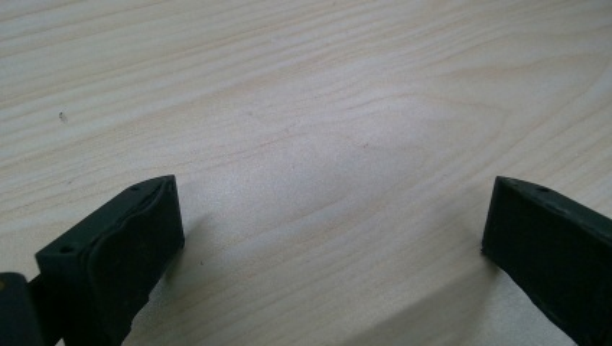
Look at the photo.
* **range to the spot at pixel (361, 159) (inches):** 4.3
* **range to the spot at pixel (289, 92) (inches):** 4.8
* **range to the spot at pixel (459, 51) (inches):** 5.2
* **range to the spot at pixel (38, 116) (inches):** 4.6
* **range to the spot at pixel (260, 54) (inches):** 5.2
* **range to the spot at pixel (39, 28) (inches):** 5.5
